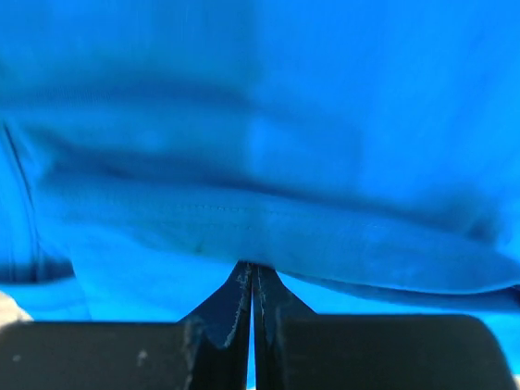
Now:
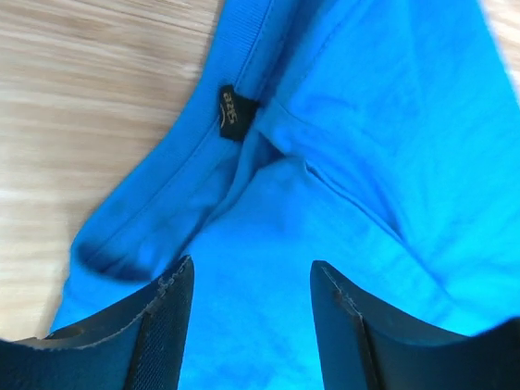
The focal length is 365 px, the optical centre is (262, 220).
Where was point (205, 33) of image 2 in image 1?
out of view
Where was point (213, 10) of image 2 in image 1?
out of view
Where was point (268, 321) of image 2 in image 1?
out of view
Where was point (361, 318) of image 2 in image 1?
on the gripper
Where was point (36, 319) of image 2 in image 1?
out of view
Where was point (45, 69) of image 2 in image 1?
out of view
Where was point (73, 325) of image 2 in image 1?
on the gripper
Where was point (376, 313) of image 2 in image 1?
on the gripper
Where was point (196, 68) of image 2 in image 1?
out of view
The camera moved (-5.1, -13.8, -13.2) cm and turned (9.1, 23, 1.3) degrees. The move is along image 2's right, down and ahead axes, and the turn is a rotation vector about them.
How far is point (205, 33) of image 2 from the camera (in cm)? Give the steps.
In image 1: out of view, so can't triangulate
Depth by eye: about 12.0 cm
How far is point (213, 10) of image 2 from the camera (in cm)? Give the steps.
In image 1: out of view, so can't triangulate
Depth by eye: about 11.8 cm
